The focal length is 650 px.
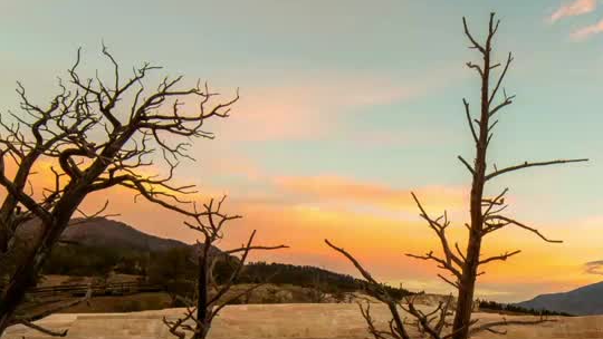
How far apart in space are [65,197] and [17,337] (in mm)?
16338

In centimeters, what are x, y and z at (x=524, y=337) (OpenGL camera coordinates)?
(871, -664, -2412)

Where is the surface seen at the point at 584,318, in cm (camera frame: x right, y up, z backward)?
(1181, -629, -2523)

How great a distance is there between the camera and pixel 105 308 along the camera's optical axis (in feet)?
130

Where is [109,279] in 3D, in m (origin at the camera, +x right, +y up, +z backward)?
(-1.44, -0.89, -5.67)

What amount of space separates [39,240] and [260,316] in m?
21.4

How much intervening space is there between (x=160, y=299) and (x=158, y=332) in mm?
16413

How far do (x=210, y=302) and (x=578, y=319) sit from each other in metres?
22.8

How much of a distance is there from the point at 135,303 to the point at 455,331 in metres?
32.6

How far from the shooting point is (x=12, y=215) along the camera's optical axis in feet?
18.8

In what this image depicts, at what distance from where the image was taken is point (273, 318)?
1027 inches

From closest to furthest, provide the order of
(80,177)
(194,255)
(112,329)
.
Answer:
(80,177)
(194,255)
(112,329)

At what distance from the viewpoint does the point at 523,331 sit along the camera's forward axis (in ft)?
85.5

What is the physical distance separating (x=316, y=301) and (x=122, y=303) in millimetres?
10608

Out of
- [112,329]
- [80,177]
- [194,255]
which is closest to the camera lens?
[80,177]

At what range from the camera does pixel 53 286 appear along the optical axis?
5.54 metres

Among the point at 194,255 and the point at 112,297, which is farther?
the point at 112,297

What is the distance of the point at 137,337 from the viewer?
2359 cm

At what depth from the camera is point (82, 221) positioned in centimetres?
587

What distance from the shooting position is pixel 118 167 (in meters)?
5.97

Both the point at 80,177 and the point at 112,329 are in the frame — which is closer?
the point at 80,177

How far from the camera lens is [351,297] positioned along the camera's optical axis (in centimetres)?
3981
